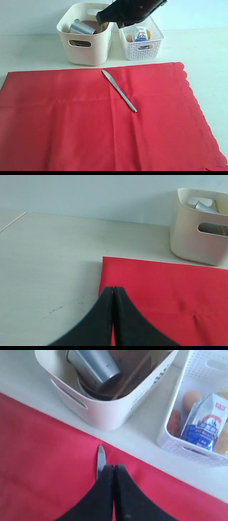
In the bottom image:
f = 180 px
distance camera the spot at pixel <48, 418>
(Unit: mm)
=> Somewhere near 374 mm.
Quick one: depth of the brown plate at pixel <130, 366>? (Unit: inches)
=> Estimated at 13.7 in.
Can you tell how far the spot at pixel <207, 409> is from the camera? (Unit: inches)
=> 11.6 in from the camera.
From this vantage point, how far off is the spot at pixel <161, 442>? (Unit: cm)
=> Depth: 32.8 cm.
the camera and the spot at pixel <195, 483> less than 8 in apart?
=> no
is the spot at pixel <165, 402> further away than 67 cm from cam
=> no
